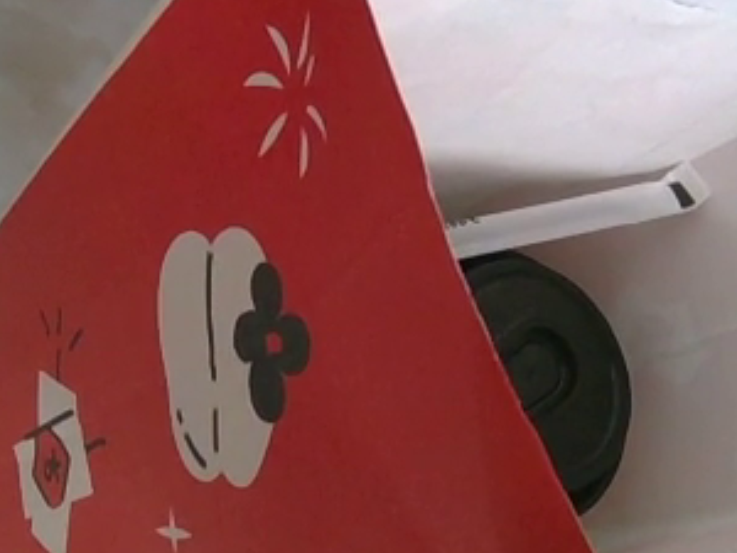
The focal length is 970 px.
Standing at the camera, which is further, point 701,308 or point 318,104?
point 701,308

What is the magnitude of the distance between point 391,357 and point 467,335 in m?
0.017

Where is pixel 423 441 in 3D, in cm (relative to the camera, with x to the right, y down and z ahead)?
(0.6, 1.8, 10.7)

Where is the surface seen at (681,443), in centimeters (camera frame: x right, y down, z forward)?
(10.0, 5.3, 31.5)

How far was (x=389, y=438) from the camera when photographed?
0.372 ft

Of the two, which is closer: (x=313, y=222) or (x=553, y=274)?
(x=313, y=222)

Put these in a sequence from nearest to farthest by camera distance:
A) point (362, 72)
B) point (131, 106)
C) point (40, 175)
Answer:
point (362, 72) < point (131, 106) < point (40, 175)

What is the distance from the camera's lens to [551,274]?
1.015 ft

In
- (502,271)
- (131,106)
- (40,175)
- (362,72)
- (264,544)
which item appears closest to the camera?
(362,72)

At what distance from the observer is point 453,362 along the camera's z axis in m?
0.099

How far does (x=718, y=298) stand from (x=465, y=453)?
0.754ft

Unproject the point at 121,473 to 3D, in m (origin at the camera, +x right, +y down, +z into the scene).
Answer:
(-0.045, 0.036, 0.175)

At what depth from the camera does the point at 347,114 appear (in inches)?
4.51

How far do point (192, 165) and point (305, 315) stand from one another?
3.6cm

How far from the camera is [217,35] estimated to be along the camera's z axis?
14.2cm

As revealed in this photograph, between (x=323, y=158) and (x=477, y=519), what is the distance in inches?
1.93

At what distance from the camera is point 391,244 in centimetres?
10.8

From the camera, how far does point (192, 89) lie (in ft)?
0.487

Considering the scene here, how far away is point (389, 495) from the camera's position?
0.114 m

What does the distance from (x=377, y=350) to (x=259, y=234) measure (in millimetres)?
33

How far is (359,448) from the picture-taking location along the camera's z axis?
0.119 metres

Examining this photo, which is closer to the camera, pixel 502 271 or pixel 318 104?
pixel 318 104
